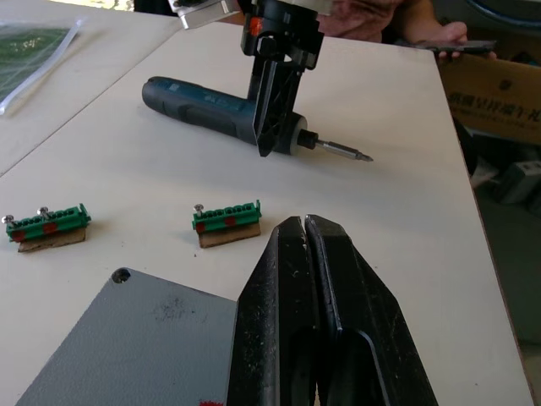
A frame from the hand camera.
how about the lid @ (143, 333), is it farther than 190 millimetres from the camera
Return a boolean.
false
how about pixel (61, 134), is it farther than 200 millimetres from the camera
Return a boolean.
true
how about pixel (231, 130), is it farther than 500 millimetres from the camera
Return a boolean.
false
how about pixel (232, 244), is it farther than 550 millimetres from the camera
Return a boolean.
false
how about pixel (25, 235), is it farther than 150 millimetres from the camera
Return a boolean.
true
